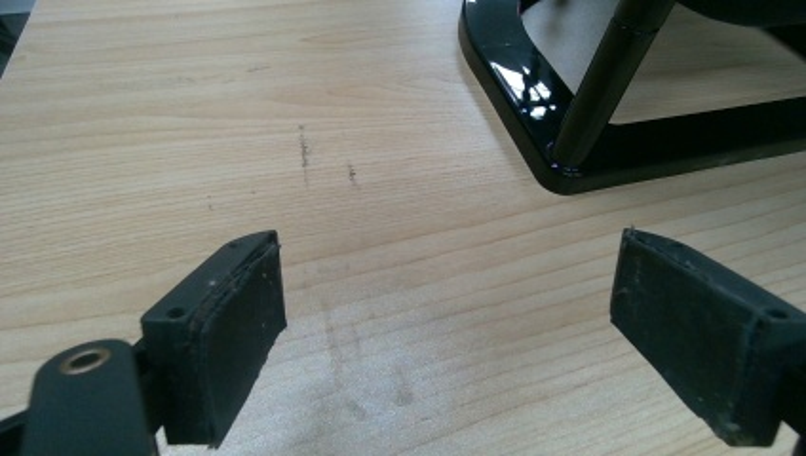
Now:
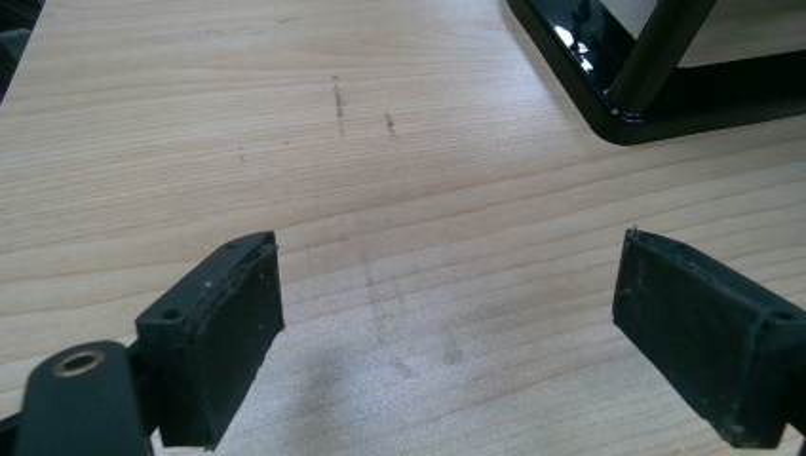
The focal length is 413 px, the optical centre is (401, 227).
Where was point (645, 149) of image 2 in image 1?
[583, 198]
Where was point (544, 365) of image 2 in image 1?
[486, 405]
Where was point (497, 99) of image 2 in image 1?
[451, 150]
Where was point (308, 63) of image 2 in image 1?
[276, 112]
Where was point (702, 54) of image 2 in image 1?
[633, 110]
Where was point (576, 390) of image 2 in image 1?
[514, 427]
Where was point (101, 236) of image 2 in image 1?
[70, 286]
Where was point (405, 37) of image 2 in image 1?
[368, 87]
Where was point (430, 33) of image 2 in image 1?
[392, 84]
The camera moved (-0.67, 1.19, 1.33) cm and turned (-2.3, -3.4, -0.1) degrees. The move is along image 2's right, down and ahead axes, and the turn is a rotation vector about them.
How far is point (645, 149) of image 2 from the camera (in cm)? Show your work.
In image 1: (583, 198)
Lens distortion: small
With the camera's turn undone = (583, 198) rotated by (2.3, 3.4, 0.1) degrees = (614, 181)
Disparity in y = 181 - 149 = 32 px
Pixels from centre = 181 - 227 = -46 px
Depth = (focal length × move down - pixels from centre × move ahead) / disparity = (413 × 1.19 - (-46) × 1.33) / 32 = (491.47 - (-61.18)) / 32 = 552.65 / 32 = 17.3 cm
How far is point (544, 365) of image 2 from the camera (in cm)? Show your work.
In image 1: (486, 405)
Lens distortion: small
With the camera's turn undone = (486, 405) rotated by (2.3, 3.4, 0.1) degrees = (510, 388)
Disparity in x = 510 - 544 = -34 px
Pixels from centre = 510 - 401 = 109 px
Depth = (focal length × move right - pixels from centre × move ahead) / disparity = (413 × (-0.67) - 109 × 1.33) / (-34) = (-276.71 - 144.97) / (-34) = -421.68 / (-34) = 12.4 cm
